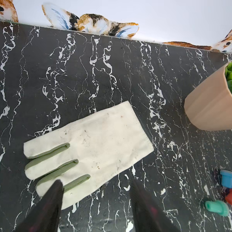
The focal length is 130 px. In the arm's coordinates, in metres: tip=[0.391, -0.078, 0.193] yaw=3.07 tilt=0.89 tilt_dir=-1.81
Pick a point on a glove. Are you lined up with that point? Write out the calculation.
Glove: at (92, 144)
Going straight down, the gripper lands at: (80, 178)
Gap right in the image ≈ 0.024 m
Gap up in the image ≈ 0.060 m
Image right, in the arm's axes = (cos(yaw), sin(yaw)) = (cos(3.07), sin(3.07)) = (-0.997, 0.072)
Image up, in the arm's axes = (-sin(yaw), cos(yaw)) = (-0.072, -0.997)
Move = gap right × image right + gap up × image up = 0.024 × (-0.997, 0.072) + 0.060 × (-0.072, -0.997) = (-0.028, -0.058) m
New position = tip + move = (0.391, -0.078) + (-0.028, -0.058) = (0.363, -0.136) m
Length of the move = √((-0.028)² + (-0.058)²) = 0.064 m
Lined up (within 0.02 m)? 0.064 ≥ 0.02, so no
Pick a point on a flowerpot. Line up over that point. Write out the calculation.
Flowerpot: at (213, 108)
Going straight down, the gripper lands at: (80, 178)
Gap right in the image ≈ 0.273 m
Gap up in the image ≈ 0.126 m
Image right, in the arm's axes = (cos(yaw), sin(yaw)) = (cos(3.07), sin(3.07)) = (-0.997, 0.072)
Image up, in the arm's axes = (-sin(yaw), cos(yaw)) = (-0.072, -0.997)
Move = gap right × image right + gap up × image up = 0.273 × (-0.997, 0.072) + 0.126 × (-0.072, -0.997) = (-0.281, -0.106) m
New position = tip + move = (0.391, -0.078) + (-0.281, -0.106) = (0.110, -0.184) m
Length of the move = √((-0.281)² + (-0.106)²) = 0.300 m
Lined up before moving (within 0.02 m)? 0.300 ≥ 0.02, so no
